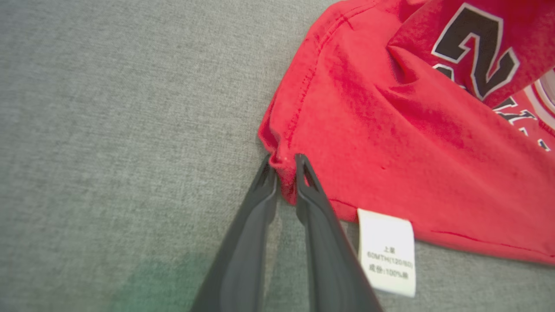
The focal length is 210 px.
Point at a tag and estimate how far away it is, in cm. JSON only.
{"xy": [387, 251], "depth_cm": 8.7}
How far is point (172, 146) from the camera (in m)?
0.095
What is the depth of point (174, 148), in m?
0.095
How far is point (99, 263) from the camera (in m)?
0.072
